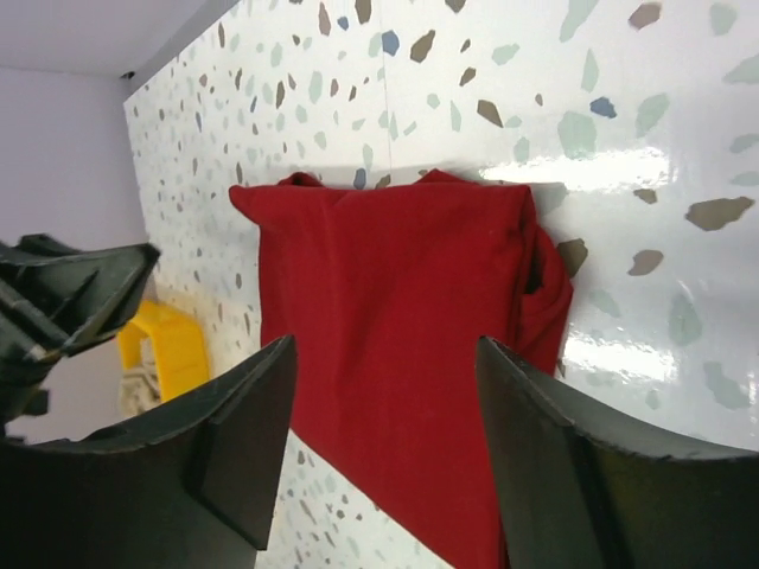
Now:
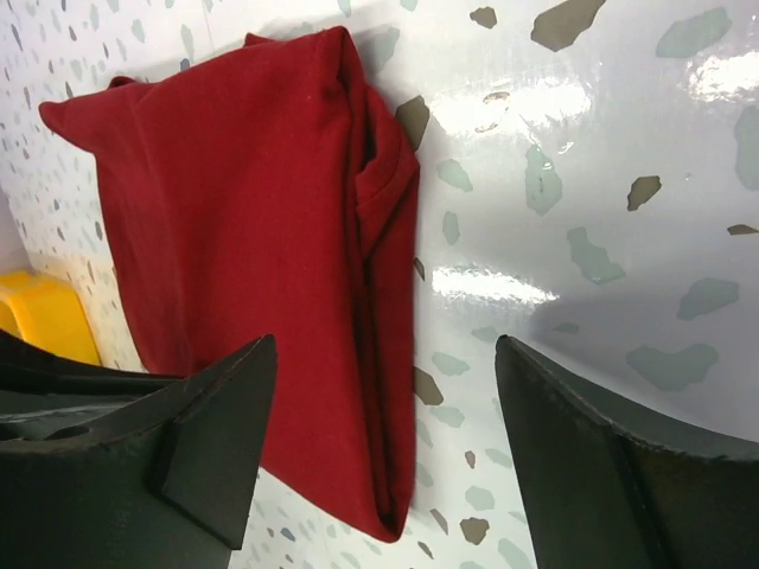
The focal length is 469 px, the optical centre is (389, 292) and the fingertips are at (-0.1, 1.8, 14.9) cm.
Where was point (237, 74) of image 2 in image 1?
[428, 201]
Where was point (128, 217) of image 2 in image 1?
[284, 281]
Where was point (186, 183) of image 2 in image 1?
[361, 272]
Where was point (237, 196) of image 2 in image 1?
[406, 289]
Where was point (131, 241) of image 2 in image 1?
[282, 300]
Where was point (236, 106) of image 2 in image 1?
[421, 224]
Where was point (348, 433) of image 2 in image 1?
[482, 496]
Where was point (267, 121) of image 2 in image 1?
[448, 240]
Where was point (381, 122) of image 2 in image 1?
[550, 260]
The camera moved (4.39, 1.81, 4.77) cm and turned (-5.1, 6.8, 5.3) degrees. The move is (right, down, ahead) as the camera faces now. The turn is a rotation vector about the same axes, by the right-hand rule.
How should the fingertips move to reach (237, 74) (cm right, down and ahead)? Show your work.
Match in image 1: (428, 201)
Lens distortion: small
With the camera's turn undone = (428, 201) rotated by (5.1, -6.8, -5.3) degrees = (362, 156)
Disparity in x = 362 - 237 = 125 px
Pixels from centre = 362 - 389 = -27 px
Depth = (focal length · move right - pixels from centre · move ahead) / disparity = (469 · 4.39 - (-27) · 4.77) / 125 = (2058.91 - (-128.79)) / 125 = 2187.7 / 125 = 17.5 cm
Right of the camera = (x - centre x) · depth / focal length = (237 - 389) · 17.5 / 469 = -5.7 cm
Down from the camera = (y - centre y) · depth / focal length = (74 - 292) · 17.5 / 469 = -8.1 cm
Offset = (right, down, depth) - fingertips = (-5.7, -8.1, 17.5) - (-0.1, 1.8, 14.9) = (-5.6, -9.9, 2.6) cm
If I closed now, would that point be between the fingertips? no
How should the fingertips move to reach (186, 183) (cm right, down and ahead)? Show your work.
Match in image 1: (361, 272)
Lens distortion: small
With the camera's turn undone = (361, 272) rotated by (5.1, -6.8, -5.3) degrees = (300, 235)
Disparity in x = 300 - 186 = 114 px
Pixels from centre = 300 - 389 = -89 px
Depth = (focal length · move right - pixels from centre · move ahead) / disparity = (469 · 4.39 - (-89) · 4.77) / 114 = (2058.91 - (-424.53)) / 114 = 2483.44 / 114 = 21.8 cm
Right of the camera = (x - centre x) · depth / focal length = (186 - 389) · 21.8 / 469 = -9.4 cm
Down from the camera = (y - centre y) · depth / focal length = (183 - 292) · 21.8 / 469 = -5.1 cm
Offset = (right, down, depth) - fingertips = (-9.4, -5.1, 21.8) - (-0.1, 1.8, 14.9) = (-9.3, -6.9, 6.9) cm
If I closed now, would that point be between the fingertips? no
